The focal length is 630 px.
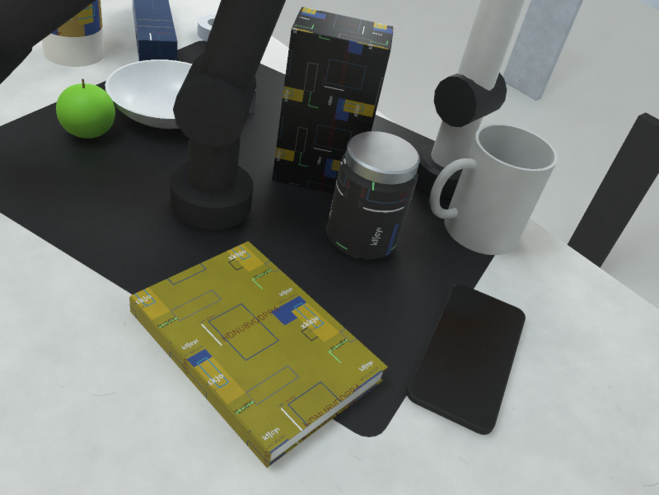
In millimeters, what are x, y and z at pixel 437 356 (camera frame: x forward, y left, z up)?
(539, -92, -93)

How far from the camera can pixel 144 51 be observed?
0.825 metres

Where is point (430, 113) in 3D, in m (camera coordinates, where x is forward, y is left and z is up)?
(2.821, -0.451, 0.598)

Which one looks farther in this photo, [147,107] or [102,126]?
[147,107]

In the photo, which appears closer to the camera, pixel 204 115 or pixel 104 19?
pixel 204 115

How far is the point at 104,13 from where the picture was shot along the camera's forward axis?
943mm

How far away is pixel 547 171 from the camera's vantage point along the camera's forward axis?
1.985 feet

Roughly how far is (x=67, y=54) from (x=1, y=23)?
0.316 m

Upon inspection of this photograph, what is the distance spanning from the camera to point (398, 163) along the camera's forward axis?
22.36 inches

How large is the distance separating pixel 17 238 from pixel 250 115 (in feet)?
1.075

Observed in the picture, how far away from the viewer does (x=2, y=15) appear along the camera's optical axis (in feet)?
1.631

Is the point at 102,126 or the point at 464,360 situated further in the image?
the point at 102,126

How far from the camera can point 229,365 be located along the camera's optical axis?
483 millimetres

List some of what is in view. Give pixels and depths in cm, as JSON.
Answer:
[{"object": "box", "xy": [328, 94], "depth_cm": 62.4}, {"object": "mug", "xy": [495, 188], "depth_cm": 61.5}, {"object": "jar", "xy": [372, 195], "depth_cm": 56.9}]

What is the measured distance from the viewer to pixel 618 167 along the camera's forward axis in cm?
190.0

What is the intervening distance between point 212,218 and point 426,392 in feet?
0.850

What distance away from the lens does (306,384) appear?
1.583ft

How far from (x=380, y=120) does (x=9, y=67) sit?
458 millimetres
